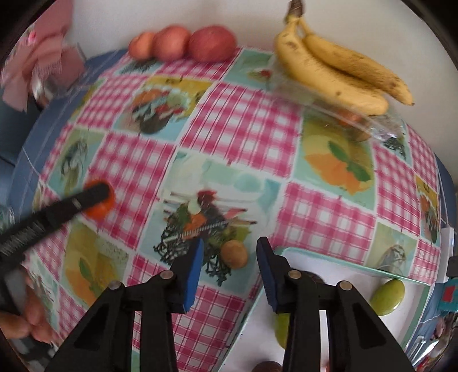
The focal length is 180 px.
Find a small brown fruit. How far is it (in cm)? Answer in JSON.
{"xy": [234, 253], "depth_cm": 14.4}
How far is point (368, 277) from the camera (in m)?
0.141
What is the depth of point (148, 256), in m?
0.162
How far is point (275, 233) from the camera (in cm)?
16.3
